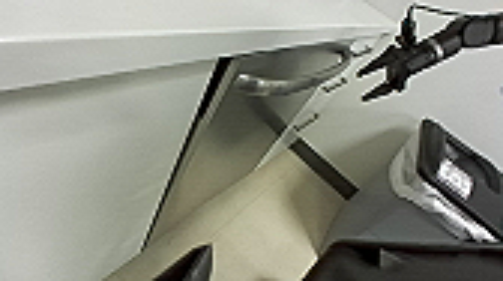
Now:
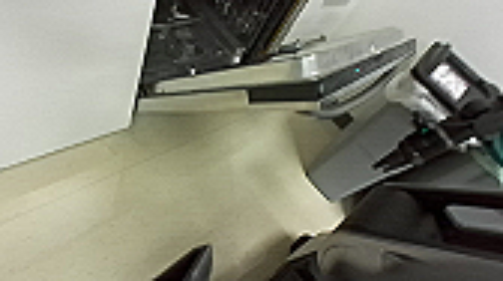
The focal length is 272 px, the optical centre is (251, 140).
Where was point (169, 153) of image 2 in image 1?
hidden
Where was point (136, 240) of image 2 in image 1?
out of view
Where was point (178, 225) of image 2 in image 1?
out of view
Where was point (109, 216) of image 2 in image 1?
out of view
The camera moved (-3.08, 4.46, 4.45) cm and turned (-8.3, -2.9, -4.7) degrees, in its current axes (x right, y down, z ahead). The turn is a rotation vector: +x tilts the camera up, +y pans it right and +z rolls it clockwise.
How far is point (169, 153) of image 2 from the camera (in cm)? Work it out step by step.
Match in image 1: hidden, so can't triangulate
Depth ≈ 106.4 cm
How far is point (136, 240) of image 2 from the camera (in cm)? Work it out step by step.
Match in image 1: out of view, so can't triangulate
Depth ≈ 85.1 cm
